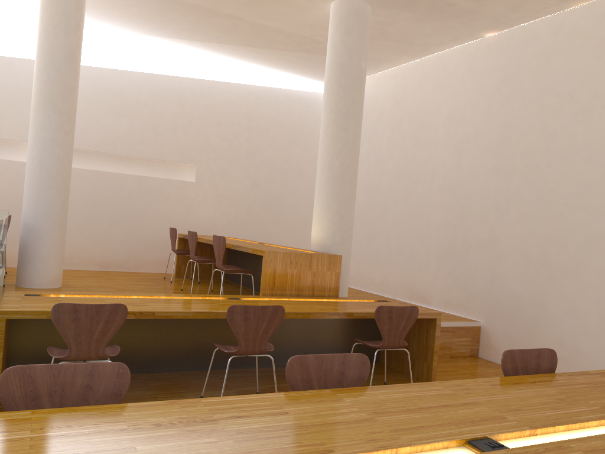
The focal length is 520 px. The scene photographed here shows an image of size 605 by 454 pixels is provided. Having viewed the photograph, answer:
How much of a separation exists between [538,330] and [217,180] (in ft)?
16.3

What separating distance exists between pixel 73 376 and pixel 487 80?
210 inches

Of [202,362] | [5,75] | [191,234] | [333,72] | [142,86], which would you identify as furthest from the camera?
[142,86]

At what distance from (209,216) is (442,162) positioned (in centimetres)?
357

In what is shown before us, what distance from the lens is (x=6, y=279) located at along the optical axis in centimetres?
565

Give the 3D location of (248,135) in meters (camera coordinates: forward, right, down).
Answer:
(8.19, -0.85, -1.43)

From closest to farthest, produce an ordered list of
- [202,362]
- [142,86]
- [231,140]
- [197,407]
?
[197,407] → [202,362] → [142,86] → [231,140]

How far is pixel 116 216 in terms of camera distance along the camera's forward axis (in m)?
7.36

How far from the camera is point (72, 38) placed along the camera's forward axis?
210 inches

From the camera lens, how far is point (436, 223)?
6.31 meters

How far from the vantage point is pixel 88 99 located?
23.5 ft

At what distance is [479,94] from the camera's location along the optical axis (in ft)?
19.2

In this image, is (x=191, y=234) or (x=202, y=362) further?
(x=191, y=234)

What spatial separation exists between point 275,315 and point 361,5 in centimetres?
348

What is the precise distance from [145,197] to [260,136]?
6.68 ft

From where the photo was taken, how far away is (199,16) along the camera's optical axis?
6228 millimetres

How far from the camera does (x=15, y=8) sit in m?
6.53

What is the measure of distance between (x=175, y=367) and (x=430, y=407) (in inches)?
106

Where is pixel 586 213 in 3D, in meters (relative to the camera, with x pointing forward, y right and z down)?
(4.58, 2.49, -0.12)

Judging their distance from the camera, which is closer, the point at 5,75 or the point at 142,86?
the point at 5,75

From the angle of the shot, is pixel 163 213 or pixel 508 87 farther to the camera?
pixel 163 213

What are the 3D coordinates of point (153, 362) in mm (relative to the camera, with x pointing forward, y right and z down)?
(4001, -1135, 1031)

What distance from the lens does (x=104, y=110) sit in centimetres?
724
